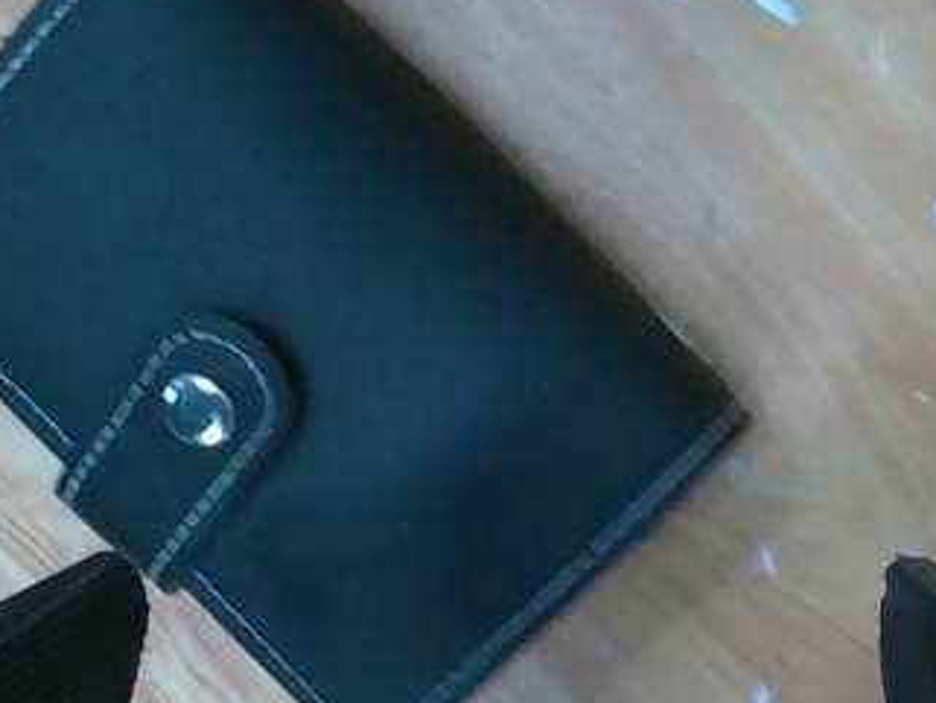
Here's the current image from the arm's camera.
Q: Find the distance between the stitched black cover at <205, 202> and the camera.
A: Close to 16.3 centimeters.
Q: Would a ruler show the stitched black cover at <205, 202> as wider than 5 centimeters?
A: Yes.
